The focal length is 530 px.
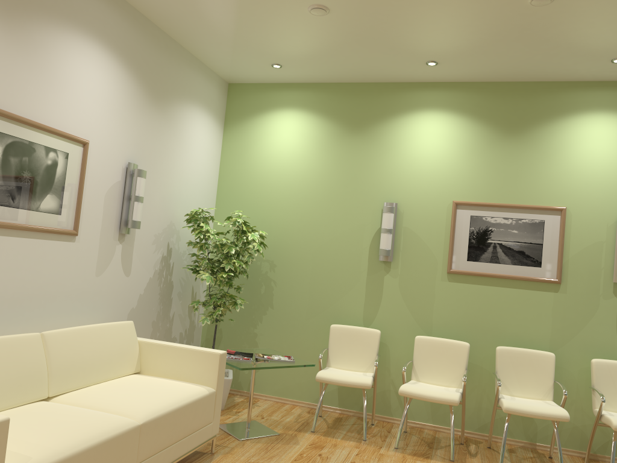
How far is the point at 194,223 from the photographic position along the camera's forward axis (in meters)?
4.91

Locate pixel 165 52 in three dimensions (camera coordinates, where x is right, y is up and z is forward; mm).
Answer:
(-1270, 1591, 4742)

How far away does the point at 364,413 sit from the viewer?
460cm

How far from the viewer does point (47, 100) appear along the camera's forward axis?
3.51 m

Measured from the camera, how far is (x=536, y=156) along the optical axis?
4963 millimetres

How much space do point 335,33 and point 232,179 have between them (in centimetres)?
208

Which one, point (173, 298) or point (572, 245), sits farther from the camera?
point (173, 298)

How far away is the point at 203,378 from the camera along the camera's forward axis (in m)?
3.89

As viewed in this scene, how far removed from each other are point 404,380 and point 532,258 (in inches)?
64.1

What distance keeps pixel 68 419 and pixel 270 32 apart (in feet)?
10.8

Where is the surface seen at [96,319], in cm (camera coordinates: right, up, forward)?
(-164, -68, 414)

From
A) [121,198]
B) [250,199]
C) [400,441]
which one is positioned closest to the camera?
[121,198]

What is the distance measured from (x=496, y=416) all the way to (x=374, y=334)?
132cm

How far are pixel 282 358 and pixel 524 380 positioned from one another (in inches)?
83.0

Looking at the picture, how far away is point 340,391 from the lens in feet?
17.4

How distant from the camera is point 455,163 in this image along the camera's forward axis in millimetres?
5169

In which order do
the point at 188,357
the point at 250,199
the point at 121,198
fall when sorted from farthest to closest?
the point at 250,199 → the point at 121,198 → the point at 188,357

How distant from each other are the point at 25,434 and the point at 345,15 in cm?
343

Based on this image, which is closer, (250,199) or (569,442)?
(569,442)

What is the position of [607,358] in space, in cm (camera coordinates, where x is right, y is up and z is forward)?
(260, -111, 466)

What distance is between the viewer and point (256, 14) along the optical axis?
4.20m

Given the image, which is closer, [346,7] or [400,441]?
[346,7]

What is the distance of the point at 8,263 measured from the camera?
10.8ft
